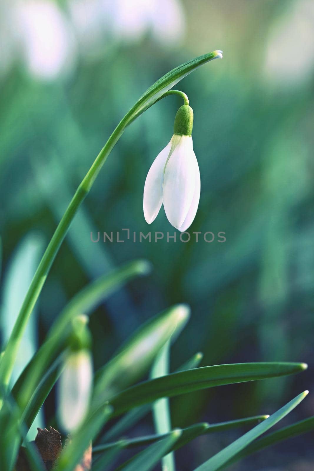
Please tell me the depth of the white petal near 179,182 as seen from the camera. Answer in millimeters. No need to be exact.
160 mm.
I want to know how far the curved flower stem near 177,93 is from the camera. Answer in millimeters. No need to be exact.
155 mm.
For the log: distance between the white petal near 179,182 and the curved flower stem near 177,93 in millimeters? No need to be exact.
21 mm.
